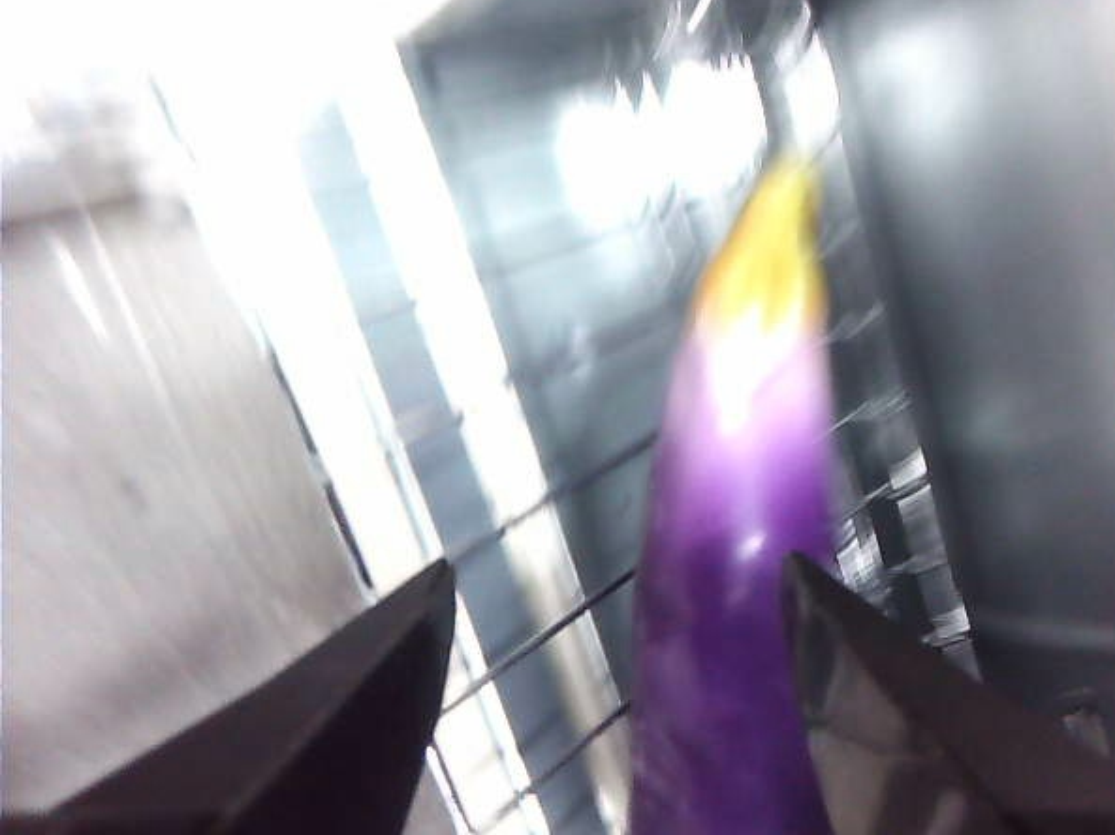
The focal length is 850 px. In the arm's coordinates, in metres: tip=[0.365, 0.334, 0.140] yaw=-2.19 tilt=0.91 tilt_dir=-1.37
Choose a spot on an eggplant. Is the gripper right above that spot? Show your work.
Eggplant: at (721, 760)
Where the gripper would land: (305, 584)
Gap right in the picture ~ 0.034 m
Gap up in the picture ~ -0.029 m
Picture right, in the arm's axes = (cos(yaw), sin(yaw)) = (cos(-2.19), sin(-2.19)) = (-0.580, -0.814)
Picture up, in the arm's axes = (-sin(yaw), cos(yaw)) = (0.814, -0.580)
Move = gap right * picture right + gap up * picture up = 0.034 * (-0.580, -0.814) + (-0.029) * (0.814, -0.580) = (-0.043, -0.011) m
Goal = tip + move = (0.365, 0.334) + (-0.043, -0.011) = (0.322, 0.323) m
Distance to move = sqrt((-0.043)**2 + (-0.011)**2) = 0.044 m
Lined up (within 0.02 m)? 0.044 >= 0.02, so no
